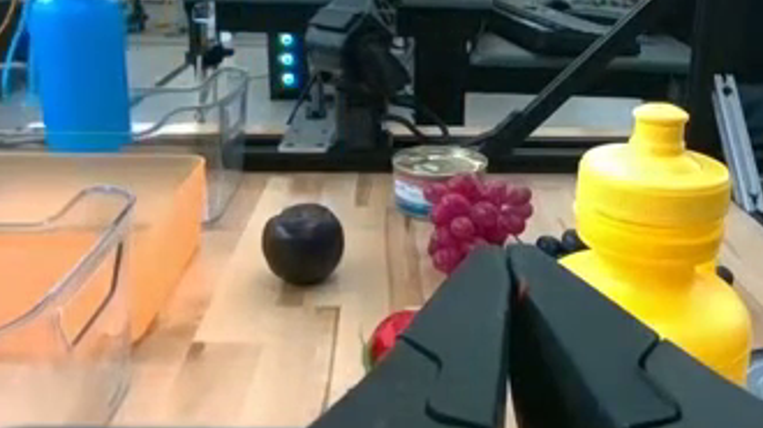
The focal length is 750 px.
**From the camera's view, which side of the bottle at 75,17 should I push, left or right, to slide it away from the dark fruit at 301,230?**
right

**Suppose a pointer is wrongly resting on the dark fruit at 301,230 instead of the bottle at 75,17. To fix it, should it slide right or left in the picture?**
left

